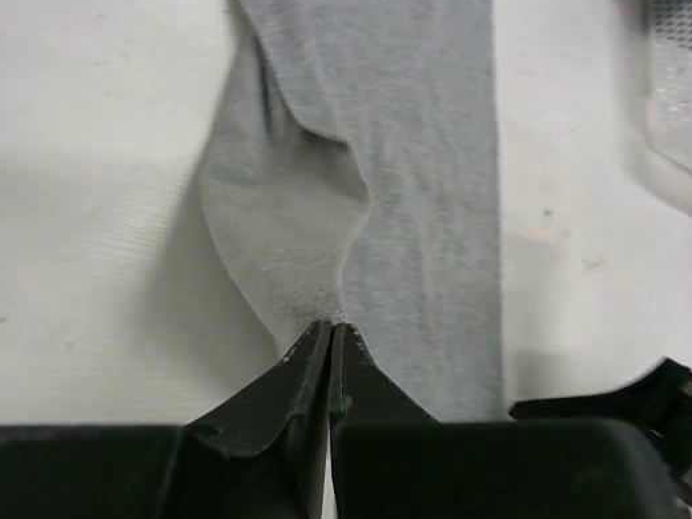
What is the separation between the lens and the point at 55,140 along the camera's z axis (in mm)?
271

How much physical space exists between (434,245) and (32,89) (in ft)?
0.917

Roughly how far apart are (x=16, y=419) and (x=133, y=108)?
0.175 metres

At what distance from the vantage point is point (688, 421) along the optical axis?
32.7 cm

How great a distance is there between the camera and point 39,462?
0.031m

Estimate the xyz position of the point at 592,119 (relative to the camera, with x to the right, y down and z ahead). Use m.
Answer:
(0.271, -0.154, 0.570)

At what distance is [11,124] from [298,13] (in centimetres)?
20.4

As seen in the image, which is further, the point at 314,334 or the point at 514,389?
the point at 514,389

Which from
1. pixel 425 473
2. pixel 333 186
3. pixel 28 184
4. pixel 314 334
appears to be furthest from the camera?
pixel 333 186

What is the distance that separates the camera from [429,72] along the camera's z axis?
43.6cm

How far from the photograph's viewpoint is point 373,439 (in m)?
0.032

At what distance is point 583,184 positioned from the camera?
0.541 m

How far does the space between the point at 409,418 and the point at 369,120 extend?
13.24 inches

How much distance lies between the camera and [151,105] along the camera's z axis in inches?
11.90

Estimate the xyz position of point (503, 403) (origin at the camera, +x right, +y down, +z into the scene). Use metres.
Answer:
(0.131, 0.120, 0.424)

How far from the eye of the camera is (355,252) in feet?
1.184

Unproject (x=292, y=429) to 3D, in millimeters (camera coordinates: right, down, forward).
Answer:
(-8, 25, 74)

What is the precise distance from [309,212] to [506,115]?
263mm

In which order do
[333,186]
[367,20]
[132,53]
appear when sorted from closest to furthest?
[132,53] → [333,186] → [367,20]

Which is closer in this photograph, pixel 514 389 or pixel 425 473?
pixel 425 473

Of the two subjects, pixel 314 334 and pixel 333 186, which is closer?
pixel 314 334

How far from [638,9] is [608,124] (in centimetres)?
20.6

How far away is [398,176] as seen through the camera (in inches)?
15.57
